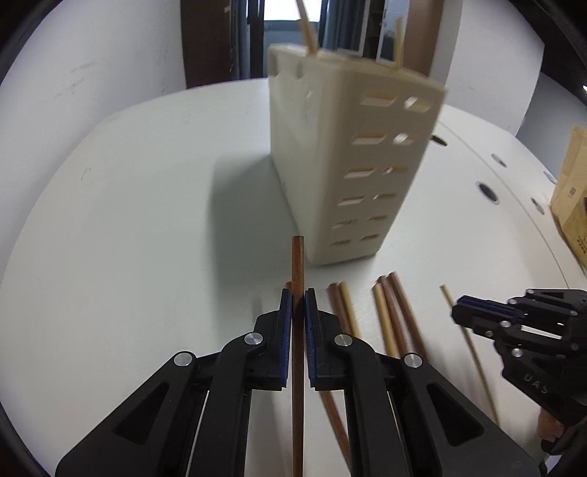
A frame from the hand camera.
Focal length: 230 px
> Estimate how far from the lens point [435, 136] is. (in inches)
17.0 inches or so.
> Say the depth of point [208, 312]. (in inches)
6.6 inches.
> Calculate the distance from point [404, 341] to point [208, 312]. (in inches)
Just about 6.4 inches.
